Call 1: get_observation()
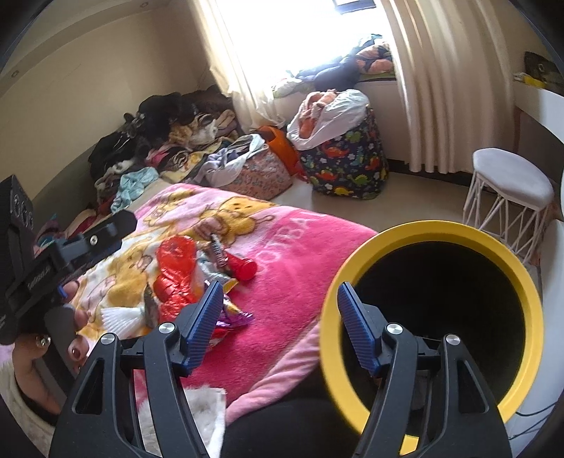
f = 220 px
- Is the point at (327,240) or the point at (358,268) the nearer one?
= point at (358,268)
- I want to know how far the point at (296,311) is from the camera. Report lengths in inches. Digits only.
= 9.8
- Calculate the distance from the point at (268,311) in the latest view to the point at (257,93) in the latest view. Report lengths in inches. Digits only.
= 66.6
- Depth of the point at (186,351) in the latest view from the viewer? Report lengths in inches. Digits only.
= 2.7
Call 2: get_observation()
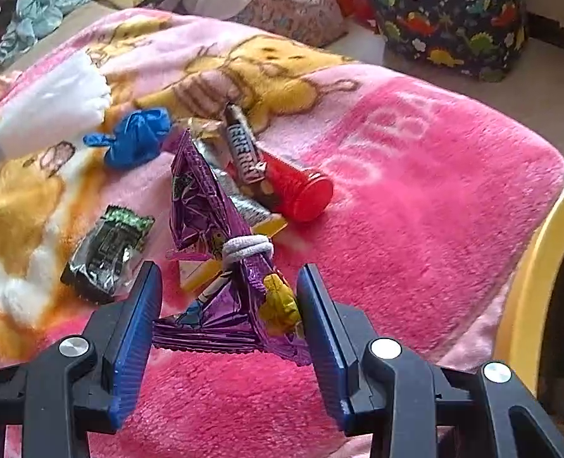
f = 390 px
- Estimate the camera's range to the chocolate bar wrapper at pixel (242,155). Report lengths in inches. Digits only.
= 9.3
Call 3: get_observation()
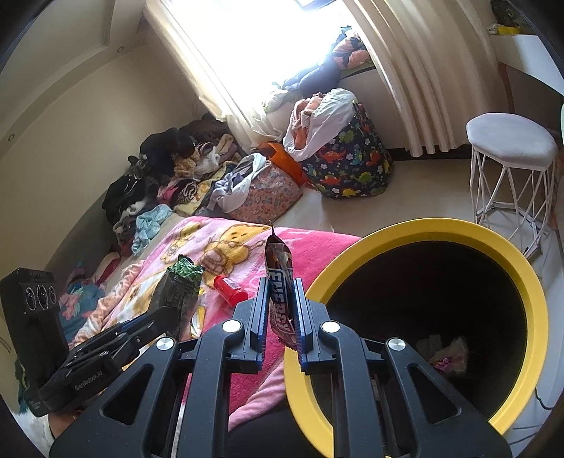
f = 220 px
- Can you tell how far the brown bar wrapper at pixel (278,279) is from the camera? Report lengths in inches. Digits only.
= 4.6
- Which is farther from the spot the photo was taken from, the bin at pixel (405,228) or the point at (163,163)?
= point at (163,163)
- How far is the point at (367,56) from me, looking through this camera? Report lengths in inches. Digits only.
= 33.1
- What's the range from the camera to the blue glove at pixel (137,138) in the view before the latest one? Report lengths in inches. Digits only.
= 12.3
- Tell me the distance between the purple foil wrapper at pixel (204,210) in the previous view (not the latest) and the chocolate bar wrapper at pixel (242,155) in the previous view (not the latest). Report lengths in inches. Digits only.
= 4.8
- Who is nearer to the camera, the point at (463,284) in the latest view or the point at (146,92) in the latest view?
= point at (463,284) in the latest view
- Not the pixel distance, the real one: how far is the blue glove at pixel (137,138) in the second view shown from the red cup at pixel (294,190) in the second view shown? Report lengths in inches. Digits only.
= 6.5
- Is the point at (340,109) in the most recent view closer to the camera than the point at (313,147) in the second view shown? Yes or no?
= No.
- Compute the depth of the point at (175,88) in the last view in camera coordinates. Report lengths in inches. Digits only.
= 81.9
